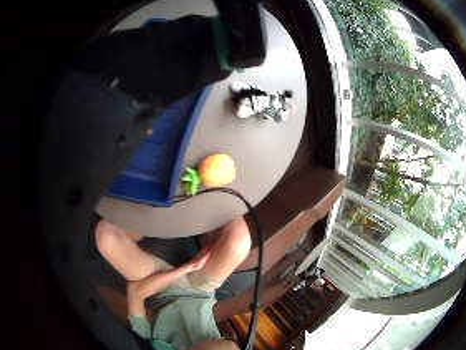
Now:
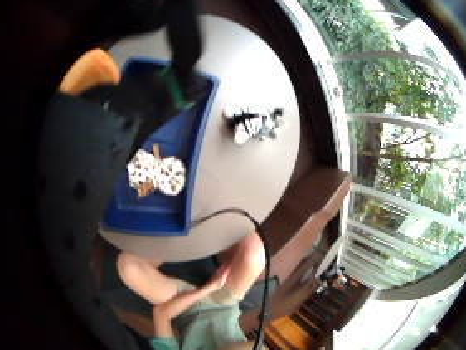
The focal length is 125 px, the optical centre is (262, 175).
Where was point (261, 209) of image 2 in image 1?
[253, 195]
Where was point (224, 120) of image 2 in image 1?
[230, 92]
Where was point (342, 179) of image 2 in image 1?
[337, 182]
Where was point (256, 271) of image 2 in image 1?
[237, 259]
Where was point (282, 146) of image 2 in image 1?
[286, 132]
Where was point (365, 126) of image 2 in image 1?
[368, 136]
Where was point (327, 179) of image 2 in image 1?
[322, 180]
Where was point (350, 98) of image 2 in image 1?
[358, 105]
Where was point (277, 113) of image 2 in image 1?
[286, 96]
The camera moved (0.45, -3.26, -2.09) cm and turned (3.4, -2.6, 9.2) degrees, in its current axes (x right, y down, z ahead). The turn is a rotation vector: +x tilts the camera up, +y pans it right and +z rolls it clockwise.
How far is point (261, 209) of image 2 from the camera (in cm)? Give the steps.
Match in image 1: (253, 195)
Lens distortion: small
Without the rotation = (253, 195) rotated by (-3.4, 2.6, -9.2) degrees = (263, 203)
Disparity in y = 203 − 209 = -6 px, too small to triangulate
Depth by eye ≈ 52.4 cm
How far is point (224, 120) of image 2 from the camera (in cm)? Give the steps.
Match in image 1: (230, 92)
Lens distortion: too large to triangulate
Depth by eye ≈ 35.4 cm
